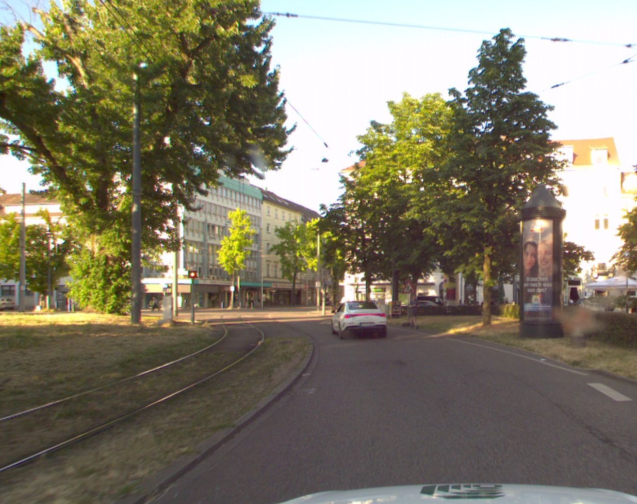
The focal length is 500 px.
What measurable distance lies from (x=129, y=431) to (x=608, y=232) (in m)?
55.7

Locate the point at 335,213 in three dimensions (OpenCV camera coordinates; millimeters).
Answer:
(1509, -2708, 37151)

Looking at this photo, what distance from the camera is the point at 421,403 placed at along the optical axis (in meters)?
7.09

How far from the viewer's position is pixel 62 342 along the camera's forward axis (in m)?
16.3

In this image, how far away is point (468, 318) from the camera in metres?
28.2

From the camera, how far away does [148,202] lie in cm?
2888

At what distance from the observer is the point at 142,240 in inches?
1098

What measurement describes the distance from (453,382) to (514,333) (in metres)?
9.96

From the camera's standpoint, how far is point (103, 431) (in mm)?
6645

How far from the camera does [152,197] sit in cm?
2955

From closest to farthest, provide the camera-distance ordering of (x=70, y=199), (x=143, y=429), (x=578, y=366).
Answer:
1. (x=143, y=429)
2. (x=578, y=366)
3. (x=70, y=199)

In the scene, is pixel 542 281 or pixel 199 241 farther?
pixel 199 241

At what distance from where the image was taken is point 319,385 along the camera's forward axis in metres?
9.23

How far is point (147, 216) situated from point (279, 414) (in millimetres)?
22490

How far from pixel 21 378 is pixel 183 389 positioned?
2.77m

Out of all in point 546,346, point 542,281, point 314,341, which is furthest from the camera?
point 314,341

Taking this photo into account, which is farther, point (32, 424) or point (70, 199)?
point (70, 199)

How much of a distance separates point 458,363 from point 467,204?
41.5 ft

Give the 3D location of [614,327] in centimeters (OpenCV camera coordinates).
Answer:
(804, 199, 1208)

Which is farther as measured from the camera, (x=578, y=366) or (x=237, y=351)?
(x=237, y=351)

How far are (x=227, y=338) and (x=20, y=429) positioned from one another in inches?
566

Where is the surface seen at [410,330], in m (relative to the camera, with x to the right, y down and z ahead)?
(4.38, 3.62, 23.03)

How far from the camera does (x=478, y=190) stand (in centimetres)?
1960
